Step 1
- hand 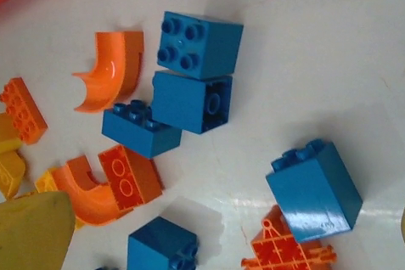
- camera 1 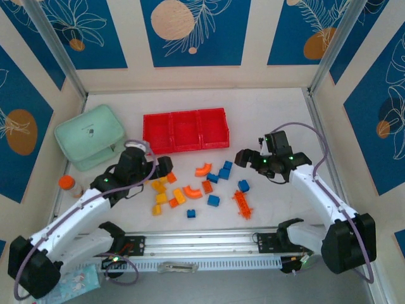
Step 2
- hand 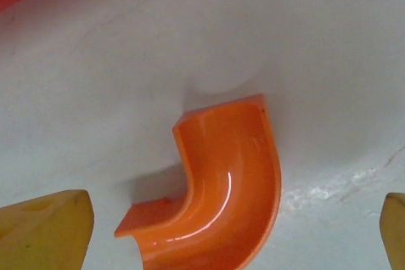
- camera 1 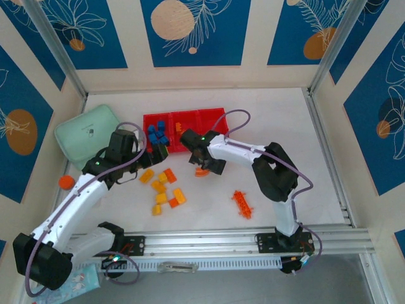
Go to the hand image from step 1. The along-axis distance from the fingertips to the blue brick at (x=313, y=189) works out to 5.6 cm.
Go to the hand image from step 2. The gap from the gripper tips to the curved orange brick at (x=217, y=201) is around 2.7 cm.
